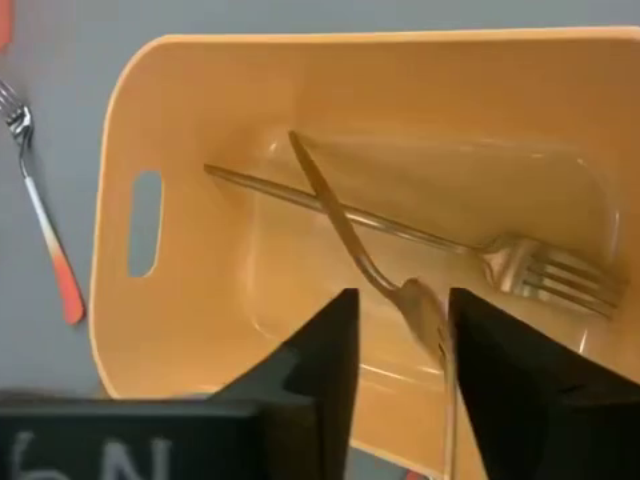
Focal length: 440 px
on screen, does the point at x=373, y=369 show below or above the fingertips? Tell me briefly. In the image, the point at x=373, y=369 is below the fingertips.
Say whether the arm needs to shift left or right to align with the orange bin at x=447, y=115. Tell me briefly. Going by the photo, right.
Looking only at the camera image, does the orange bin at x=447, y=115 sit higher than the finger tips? Yes.
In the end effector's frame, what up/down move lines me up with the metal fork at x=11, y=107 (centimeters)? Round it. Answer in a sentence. Move the gripper 3 cm up.
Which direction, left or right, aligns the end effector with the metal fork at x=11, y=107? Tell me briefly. My answer: left.
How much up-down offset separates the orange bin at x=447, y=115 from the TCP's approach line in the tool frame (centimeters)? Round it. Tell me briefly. Just 4 cm up.
